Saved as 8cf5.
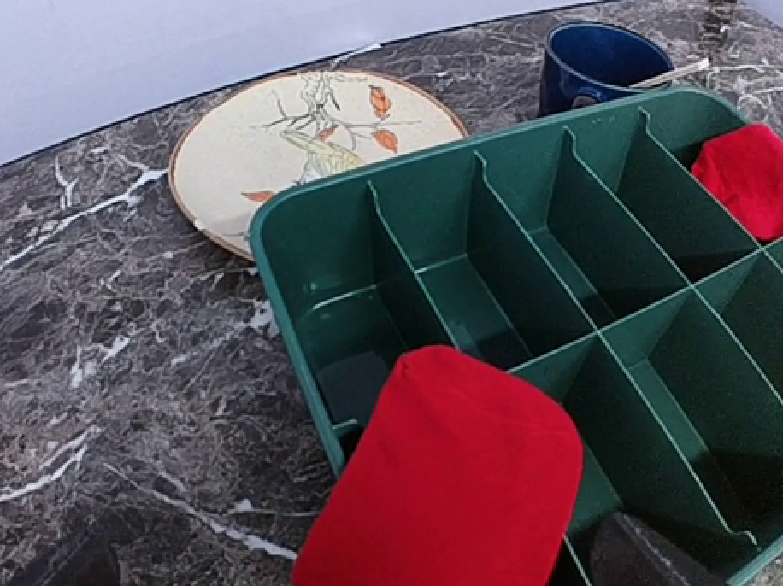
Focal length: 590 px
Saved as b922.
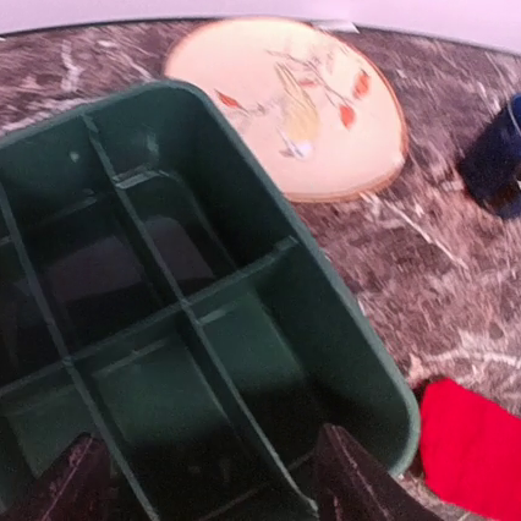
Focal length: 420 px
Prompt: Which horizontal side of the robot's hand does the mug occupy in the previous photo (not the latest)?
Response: right

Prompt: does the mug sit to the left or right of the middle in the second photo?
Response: right

